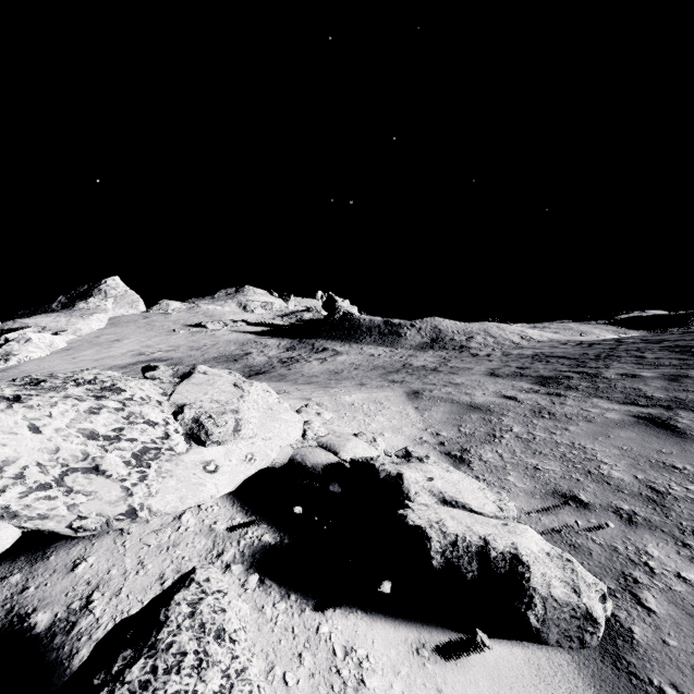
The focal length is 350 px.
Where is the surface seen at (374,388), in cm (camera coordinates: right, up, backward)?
(71, -109, -899)

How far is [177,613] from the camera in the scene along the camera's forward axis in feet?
4.62

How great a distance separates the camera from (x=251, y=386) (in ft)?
11.4

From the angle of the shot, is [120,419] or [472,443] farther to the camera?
[472,443]

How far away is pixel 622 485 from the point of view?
11.5 ft

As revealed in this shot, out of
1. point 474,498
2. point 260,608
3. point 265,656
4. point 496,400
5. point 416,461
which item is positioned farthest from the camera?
point 496,400

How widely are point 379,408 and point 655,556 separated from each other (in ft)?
13.7

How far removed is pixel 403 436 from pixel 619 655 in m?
3.24

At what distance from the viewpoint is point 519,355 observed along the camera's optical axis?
53.8ft

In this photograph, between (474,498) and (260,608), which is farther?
(474,498)

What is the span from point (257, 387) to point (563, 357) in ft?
45.3

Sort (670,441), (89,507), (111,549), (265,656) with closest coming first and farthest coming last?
(265,656)
(89,507)
(111,549)
(670,441)

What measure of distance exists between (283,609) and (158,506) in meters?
0.91

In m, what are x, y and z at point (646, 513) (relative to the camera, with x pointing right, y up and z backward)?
(2.62, -1.46, -3.04)

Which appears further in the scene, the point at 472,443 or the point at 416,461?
the point at 472,443

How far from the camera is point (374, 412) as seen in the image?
6.04m

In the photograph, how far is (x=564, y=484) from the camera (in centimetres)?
362

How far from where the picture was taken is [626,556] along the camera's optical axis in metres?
2.58

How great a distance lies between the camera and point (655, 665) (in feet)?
5.99

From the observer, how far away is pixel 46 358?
74.0 feet

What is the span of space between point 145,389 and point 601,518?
400 centimetres

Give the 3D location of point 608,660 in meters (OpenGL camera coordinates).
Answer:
(1.41, -1.69, -1.87)

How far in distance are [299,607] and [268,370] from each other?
16185 millimetres
